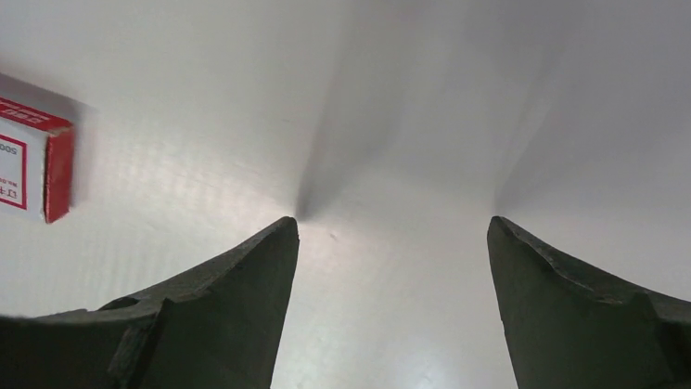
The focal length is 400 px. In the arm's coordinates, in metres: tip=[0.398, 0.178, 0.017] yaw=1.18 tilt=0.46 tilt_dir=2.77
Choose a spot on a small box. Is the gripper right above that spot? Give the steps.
Small box: pixel (36, 134)
Where the gripper would land: (392, 214)
Offset right in the image ≈ -0.117 m
Offset up in the image ≈ 0.036 m
Image right, in the arm's axes = (cos(yaw), sin(yaw)) = (cos(1.18), sin(1.18)) = (0.381, 0.925)
Image up, in the arm's axes = (-sin(yaw), cos(yaw)) = (-0.925, 0.381)
Move = offset right × image right + offset up × image up = -0.117 × (0.381, 0.925) + 0.036 × (-0.925, 0.381) = (-0.078, -0.095) m
Target = tip + move = (0.398, 0.178) + (-0.078, -0.095) = (0.320, 0.083) m
Length of the move = √((-0.078)² + (-0.095)²) = 0.123 m
Lined up (within 0.02 m)? 0.123 ≥ 0.02, so no
